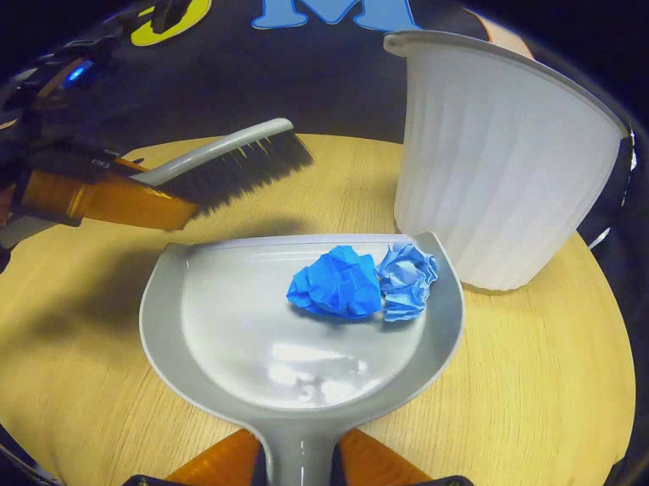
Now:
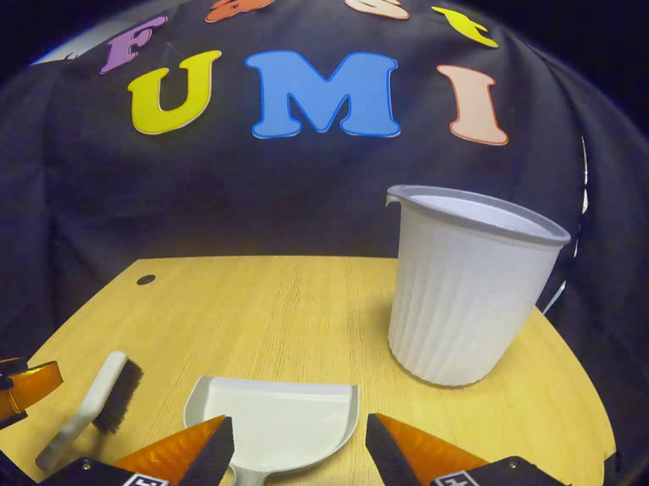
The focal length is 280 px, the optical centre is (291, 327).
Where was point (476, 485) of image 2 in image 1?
on the gripper
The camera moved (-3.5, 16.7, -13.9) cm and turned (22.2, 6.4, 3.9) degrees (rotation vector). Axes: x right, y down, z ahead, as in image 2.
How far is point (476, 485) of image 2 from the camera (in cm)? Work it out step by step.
Same point in image 1: it moves with the camera, so can't triangulate
Depth ≈ 6.2 cm
